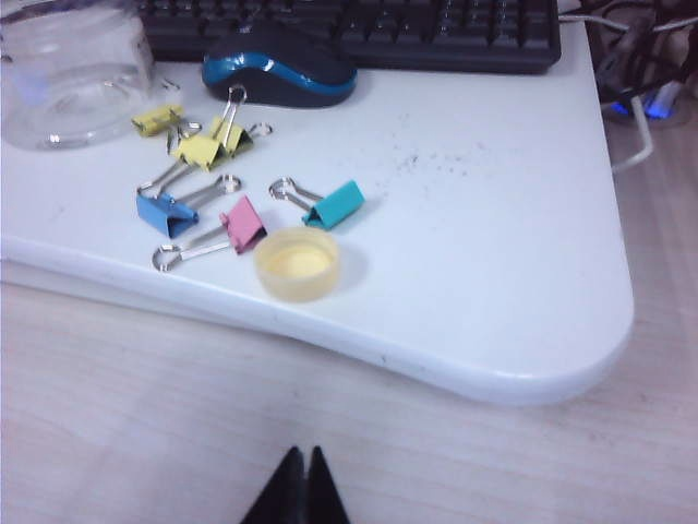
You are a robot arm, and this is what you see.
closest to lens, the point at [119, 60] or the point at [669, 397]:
The point at [669, 397]
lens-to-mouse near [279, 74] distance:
29.3 cm
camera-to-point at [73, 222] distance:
23.4 cm
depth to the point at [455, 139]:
27.4 cm
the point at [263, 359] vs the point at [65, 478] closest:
The point at [65, 478]
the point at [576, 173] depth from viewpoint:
24.7 cm
